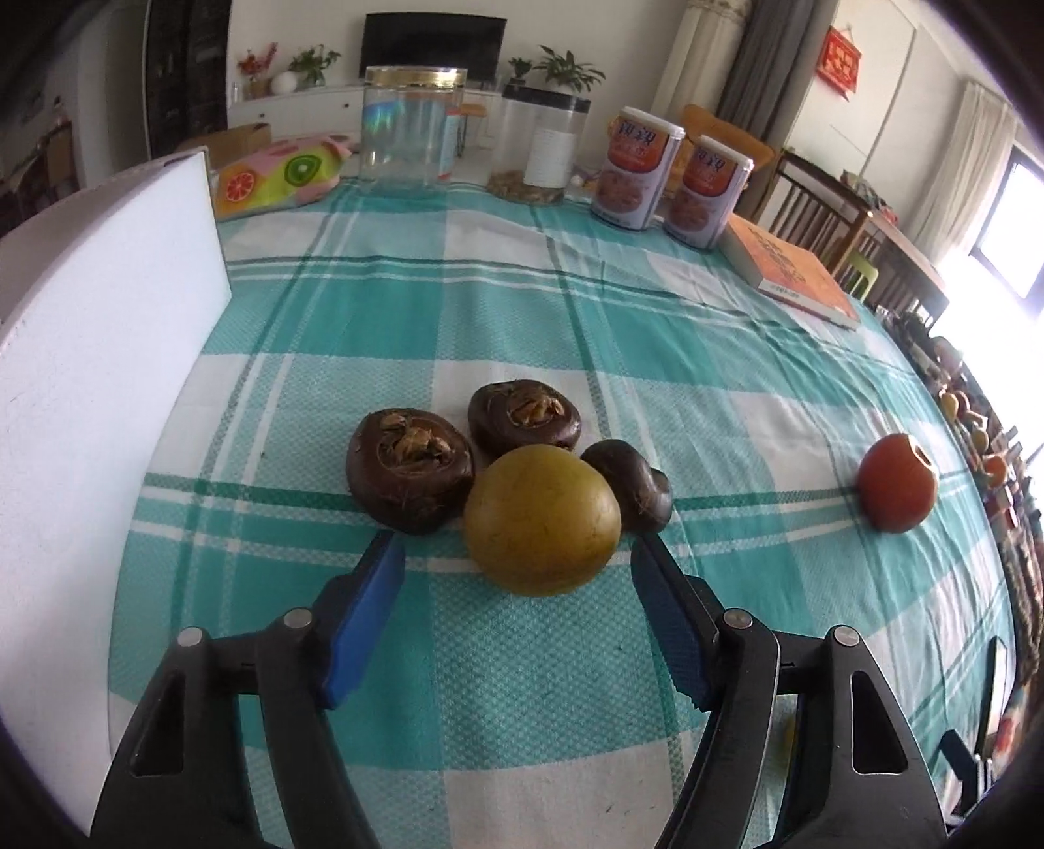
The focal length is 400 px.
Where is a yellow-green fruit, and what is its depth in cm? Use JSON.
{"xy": [541, 517], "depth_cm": 10.8}
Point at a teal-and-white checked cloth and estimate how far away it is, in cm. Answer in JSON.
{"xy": [502, 720], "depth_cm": 10.4}
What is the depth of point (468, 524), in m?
0.117
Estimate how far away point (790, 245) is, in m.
0.413
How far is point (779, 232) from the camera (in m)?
1.632
